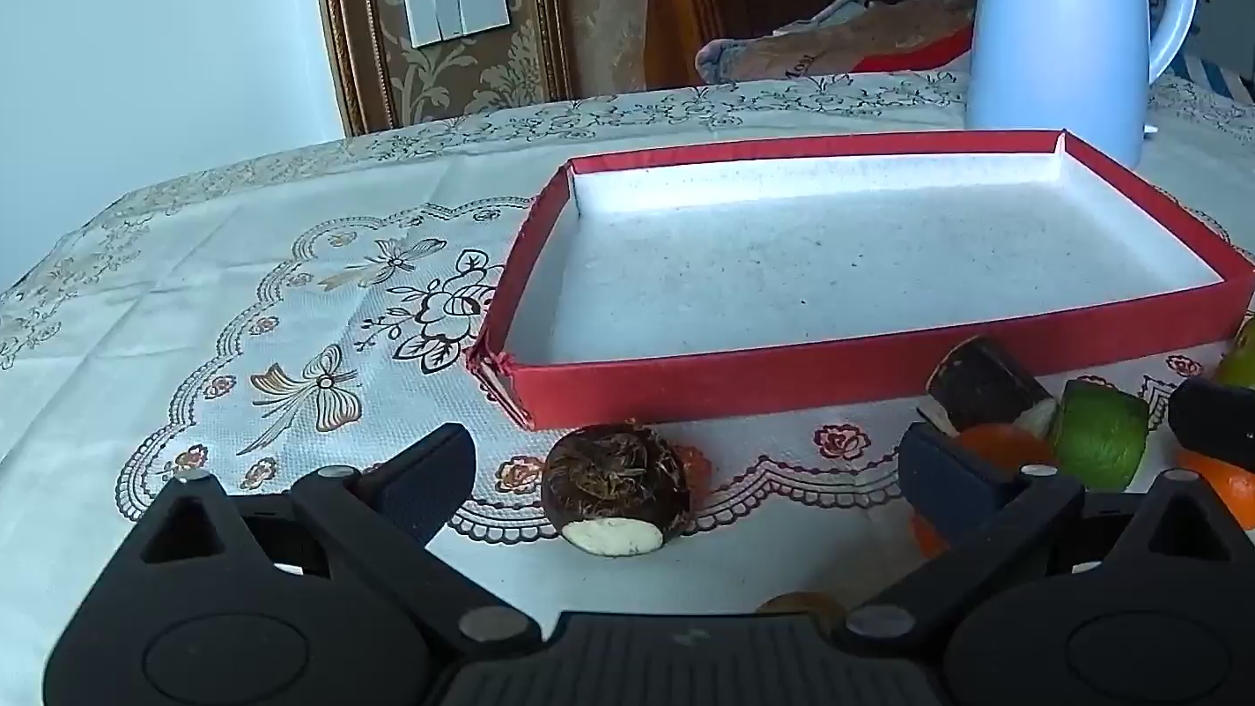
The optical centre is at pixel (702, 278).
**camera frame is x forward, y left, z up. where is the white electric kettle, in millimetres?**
[385, -261, 154]

